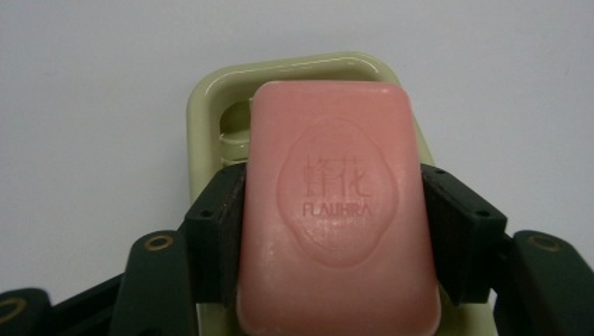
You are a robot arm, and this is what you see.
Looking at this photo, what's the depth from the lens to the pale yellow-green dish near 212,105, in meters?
0.118 m
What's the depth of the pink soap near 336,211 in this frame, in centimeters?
7.7 cm
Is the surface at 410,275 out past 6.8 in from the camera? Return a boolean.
False
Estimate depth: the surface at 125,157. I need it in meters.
0.139 m
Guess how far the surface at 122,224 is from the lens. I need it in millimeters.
127 mm
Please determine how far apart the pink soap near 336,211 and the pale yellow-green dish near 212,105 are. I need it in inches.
2.7 in
